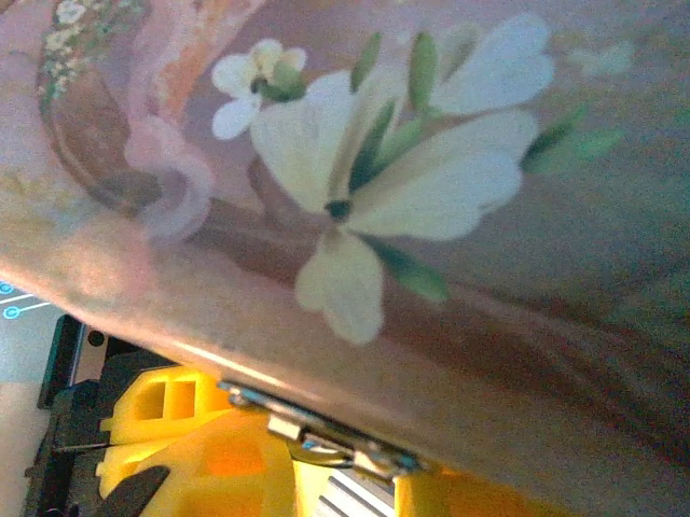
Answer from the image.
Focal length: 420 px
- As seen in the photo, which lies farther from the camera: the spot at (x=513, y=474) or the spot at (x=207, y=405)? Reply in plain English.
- Checking the spot at (x=513, y=474) against the spot at (x=207, y=405), the farther from the camera turns out to be the spot at (x=207, y=405).
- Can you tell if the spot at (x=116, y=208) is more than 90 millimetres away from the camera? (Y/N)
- N
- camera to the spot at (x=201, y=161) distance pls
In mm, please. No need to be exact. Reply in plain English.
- The camera is separated from the spot at (x=201, y=161) by 61 millimetres.
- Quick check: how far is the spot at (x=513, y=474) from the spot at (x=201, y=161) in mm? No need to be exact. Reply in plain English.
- A string stretched from the spot at (x=513, y=474) to the spot at (x=201, y=161) would measure 59 millimetres.
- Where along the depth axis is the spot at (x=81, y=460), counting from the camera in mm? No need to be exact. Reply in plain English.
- The z-distance from the camera to the spot at (x=81, y=460) is 122 millimetres.
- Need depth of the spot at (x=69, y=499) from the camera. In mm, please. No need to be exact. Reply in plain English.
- Relative to the camera, the spot at (x=69, y=499) sits at a depth of 119 millimetres.
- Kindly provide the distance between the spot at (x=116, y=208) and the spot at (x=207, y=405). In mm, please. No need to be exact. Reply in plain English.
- Going straight from the spot at (x=116, y=208) to the spot at (x=207, y=405) covers 70 millimetres.
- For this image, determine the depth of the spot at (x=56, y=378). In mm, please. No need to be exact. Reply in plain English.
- The spot at (x=56, y=378) sits 139 millimetres from the camera.
